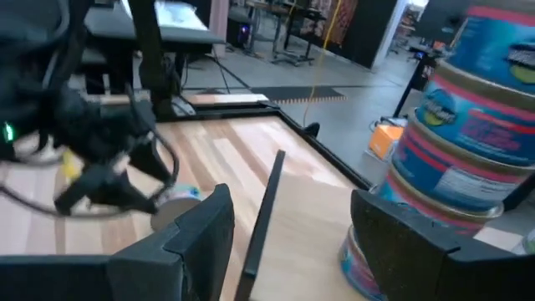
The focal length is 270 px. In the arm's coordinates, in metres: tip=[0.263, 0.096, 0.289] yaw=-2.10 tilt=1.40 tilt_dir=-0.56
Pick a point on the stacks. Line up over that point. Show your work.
Stacks: at (476, 125)
Spot straight below the gripper: below the image
Error right in the image: about 0.110 m
Error up in the image: about 0.063 m
Image right, in the arm's axes = (cos(yaw), sin(yaw)) = (cos(-2.10), sin(-2.10)) = (-0.505, -0.863)
Image up, in the arm's axes = (-sin(yaw), cos(yaw)) = (0.863, -0.505)
Move = error right * image right + error up * image up = 0.110 * (-0.505, -0.863) + 0.063 * (0.863, -0.505) = (-0.001, -0.127) m
New position = tip + move = (0.263, 0.096) + (-0.001, -0.127) = (0.262, -0.031) m
Distance to move = sqrt((-0.001)^2 + (-0.127)^2) = 0.127 m
Lined up before moving (within 0.02 m)? 0.127 >= 0.02, so no
